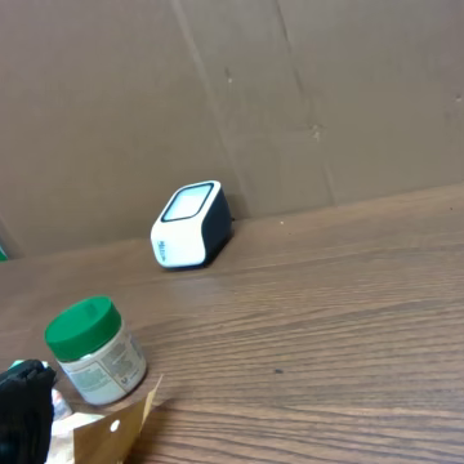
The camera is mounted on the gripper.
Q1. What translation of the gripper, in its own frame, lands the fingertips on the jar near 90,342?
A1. 6.4 in to the left, 6.7 in down, 8.7 in forward.

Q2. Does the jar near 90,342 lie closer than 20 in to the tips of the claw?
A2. Yes.

